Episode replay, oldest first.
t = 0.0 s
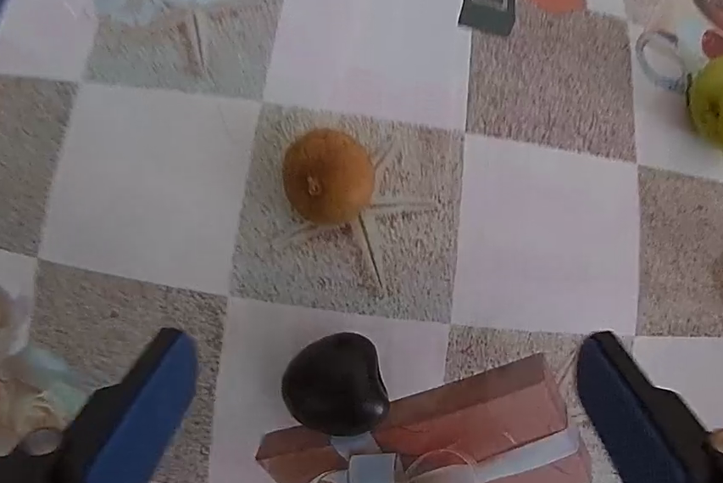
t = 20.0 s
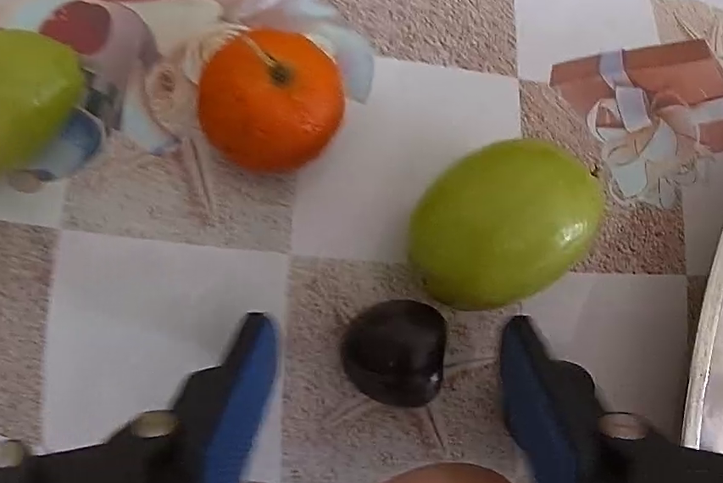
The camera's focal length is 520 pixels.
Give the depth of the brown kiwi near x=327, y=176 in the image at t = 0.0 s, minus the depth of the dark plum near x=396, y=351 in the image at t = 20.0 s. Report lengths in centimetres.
2.0cm

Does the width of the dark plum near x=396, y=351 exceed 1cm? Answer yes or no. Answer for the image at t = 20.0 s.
yes

